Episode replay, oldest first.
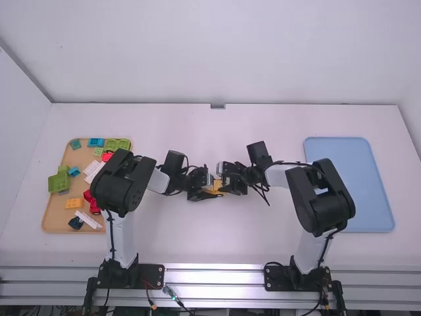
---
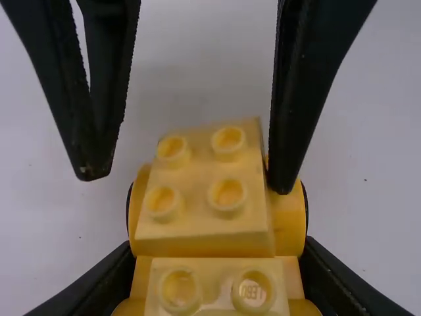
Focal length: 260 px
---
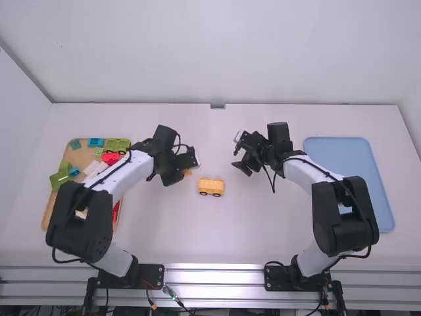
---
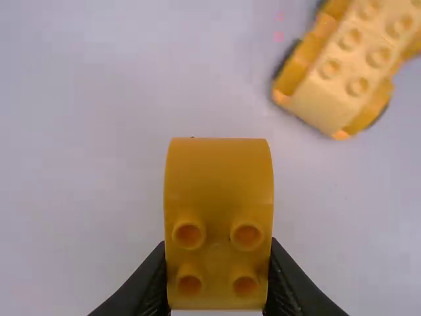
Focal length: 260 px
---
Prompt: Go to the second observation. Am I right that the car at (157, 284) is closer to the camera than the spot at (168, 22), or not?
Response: yes

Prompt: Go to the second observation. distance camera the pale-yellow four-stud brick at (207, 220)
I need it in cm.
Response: approx. 6.3 centimetres

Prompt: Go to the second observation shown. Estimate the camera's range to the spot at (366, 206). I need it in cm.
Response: approx. 11.3 centimetres

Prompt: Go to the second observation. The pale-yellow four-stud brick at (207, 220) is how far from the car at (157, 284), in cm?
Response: approx. 1.9 centimetres

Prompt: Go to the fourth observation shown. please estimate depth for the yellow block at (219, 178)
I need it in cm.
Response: approx. 7.3 centimetres

